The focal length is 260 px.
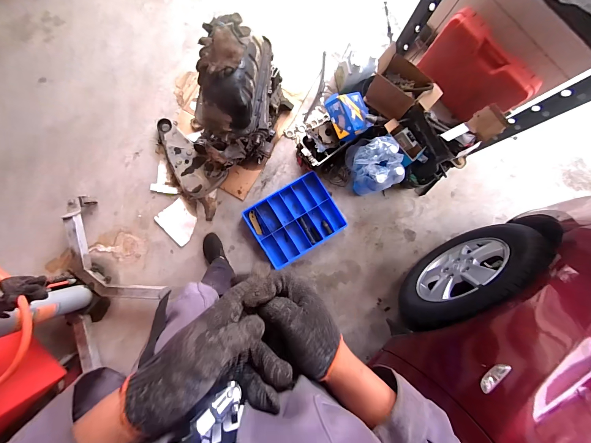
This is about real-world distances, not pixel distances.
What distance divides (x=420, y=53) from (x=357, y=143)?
66.6 centimetres

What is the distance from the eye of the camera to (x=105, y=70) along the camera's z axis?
1.391 meters

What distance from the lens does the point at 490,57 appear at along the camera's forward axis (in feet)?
3.905

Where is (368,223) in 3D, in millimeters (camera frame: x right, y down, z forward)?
(430, 15, 1545)

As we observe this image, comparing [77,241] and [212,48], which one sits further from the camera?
[77,241]

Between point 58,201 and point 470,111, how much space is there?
2229 millimetres

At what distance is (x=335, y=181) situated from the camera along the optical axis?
147.4 centimetres

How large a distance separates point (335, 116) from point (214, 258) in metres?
0.914

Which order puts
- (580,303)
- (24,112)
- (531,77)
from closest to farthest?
(580,303) < (531,77) < (24,112)

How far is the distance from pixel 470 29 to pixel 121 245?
1.932m

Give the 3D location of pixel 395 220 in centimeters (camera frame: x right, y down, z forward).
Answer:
(57.5, -0.5, 150.8)

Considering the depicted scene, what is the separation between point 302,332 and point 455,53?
158.2 centimetres

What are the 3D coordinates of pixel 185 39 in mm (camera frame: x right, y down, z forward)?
(-612, -1012, 1456)

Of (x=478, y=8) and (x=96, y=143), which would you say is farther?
(x=96, y=143)

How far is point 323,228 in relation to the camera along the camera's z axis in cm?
141.3

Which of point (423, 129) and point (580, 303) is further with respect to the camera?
point (423, 129)

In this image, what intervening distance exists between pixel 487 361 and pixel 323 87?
1.522 metres

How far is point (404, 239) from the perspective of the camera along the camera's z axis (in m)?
1.449

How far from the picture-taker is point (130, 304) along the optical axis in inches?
54.75

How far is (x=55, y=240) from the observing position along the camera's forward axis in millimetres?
1327

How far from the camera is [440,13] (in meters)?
1.264

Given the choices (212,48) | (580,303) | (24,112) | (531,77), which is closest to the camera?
(212,48)

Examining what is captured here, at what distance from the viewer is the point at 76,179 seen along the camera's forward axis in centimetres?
135.5
